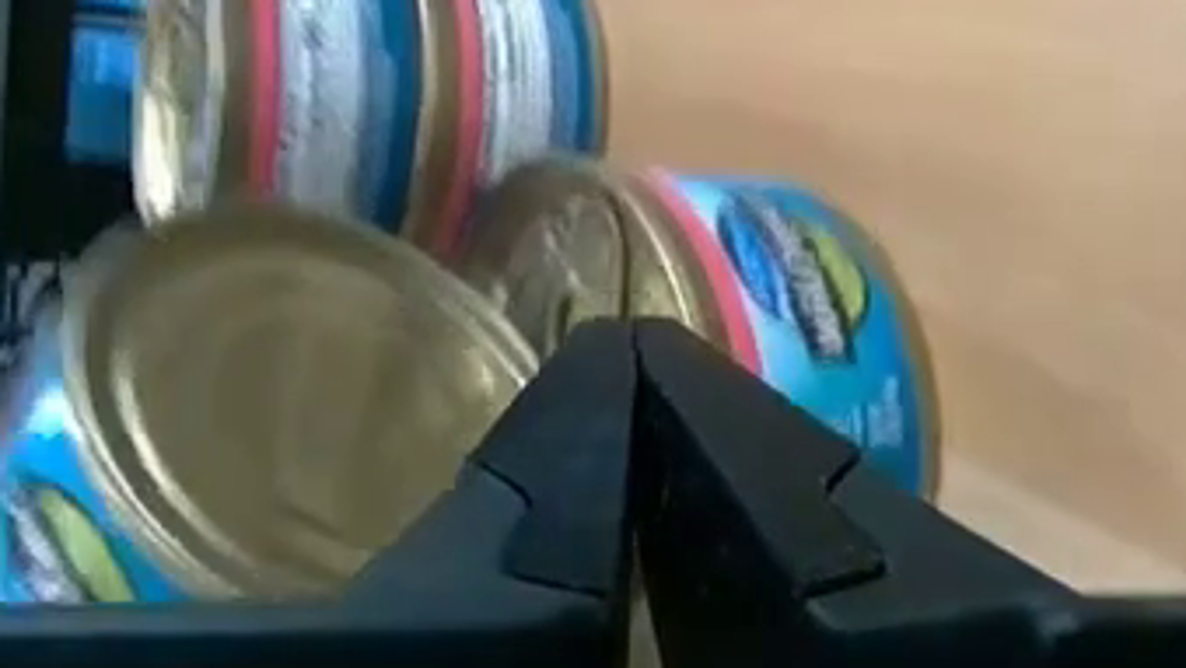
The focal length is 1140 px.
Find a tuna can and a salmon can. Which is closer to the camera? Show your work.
Tuna can: pixel (715, 253), depth: about 16.2 cm
Salmon can: pixel (376, 50), depth: about 22.4 cm
Compare the depths: 16.2 < 22.4
Closer: tuna can
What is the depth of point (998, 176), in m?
0.159
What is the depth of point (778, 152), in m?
0.201
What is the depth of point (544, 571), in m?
0.061
